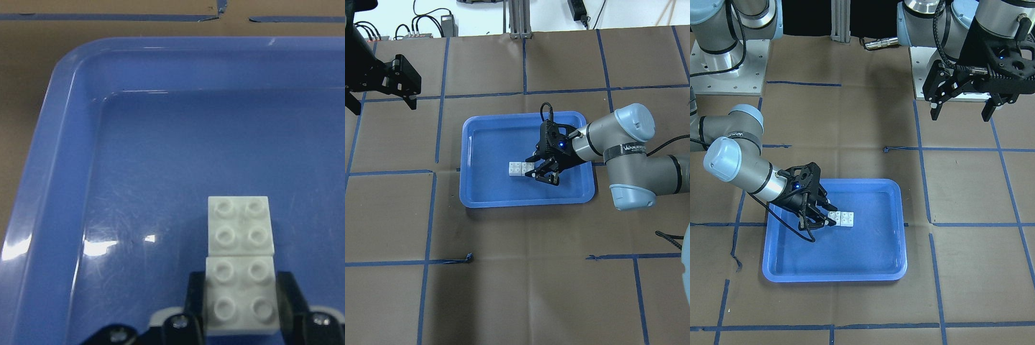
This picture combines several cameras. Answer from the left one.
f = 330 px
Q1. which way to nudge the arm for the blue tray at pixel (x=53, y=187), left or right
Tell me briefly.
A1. Compared with the jaws, the blue tray at pixel (x=53, y=187) is off to the left.

